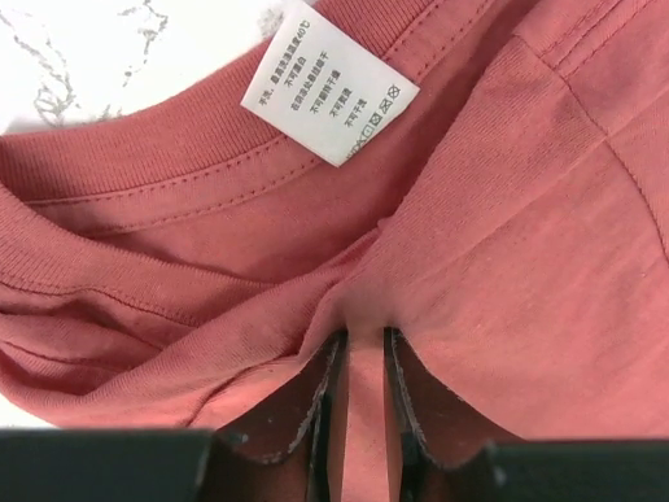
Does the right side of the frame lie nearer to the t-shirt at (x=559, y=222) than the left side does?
Yes
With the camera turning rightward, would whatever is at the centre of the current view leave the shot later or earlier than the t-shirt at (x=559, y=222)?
Earlier
